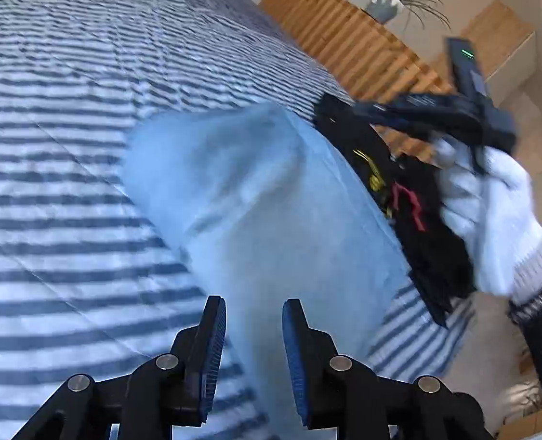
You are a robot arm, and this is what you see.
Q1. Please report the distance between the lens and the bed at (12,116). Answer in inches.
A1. Judging by eye, the bed at (12,116) is 7.8 inches from the camera.

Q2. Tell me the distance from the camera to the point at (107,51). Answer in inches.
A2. Seen from the camera, the point at (107,51) lies at a depth of 13.2 inches.

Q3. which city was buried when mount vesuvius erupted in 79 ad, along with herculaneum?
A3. it was pompeii.

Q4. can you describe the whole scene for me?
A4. the view is tilted and looks over a blue and white striped cover with a plain light blue cloth lying on it. a heap of black fabric sits to the right, near a second dark gripper with something white around it. there's a wooden slatted piece and a plant in the blurry background.

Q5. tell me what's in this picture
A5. a light blue piece of fabric lies on a striped surface, with black gripper fingers in front and a dark pile of fabric off to the right.

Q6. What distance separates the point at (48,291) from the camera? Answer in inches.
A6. The distance between the lens and the point at (48,291) is 6.4 inches.

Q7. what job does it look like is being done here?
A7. it looks like a piece of clothing or fabric is being handled, maybe folded.

